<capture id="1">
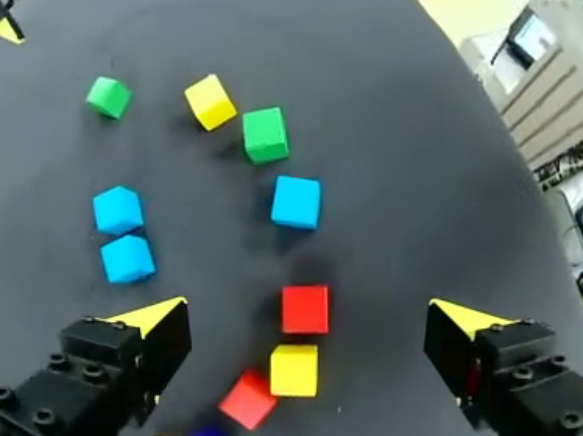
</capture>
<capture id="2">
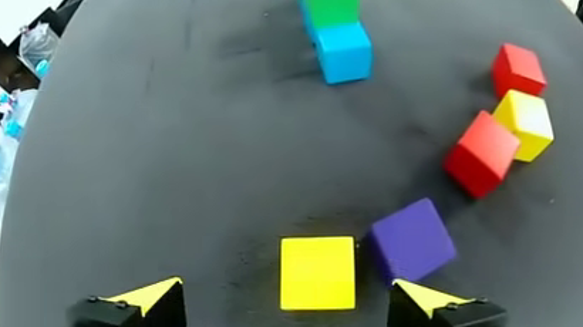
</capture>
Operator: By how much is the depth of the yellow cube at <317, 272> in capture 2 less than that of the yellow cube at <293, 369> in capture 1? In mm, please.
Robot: 77
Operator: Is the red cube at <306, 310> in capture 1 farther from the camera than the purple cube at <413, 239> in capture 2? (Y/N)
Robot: Y.
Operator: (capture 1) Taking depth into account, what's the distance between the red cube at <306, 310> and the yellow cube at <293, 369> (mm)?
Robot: 43
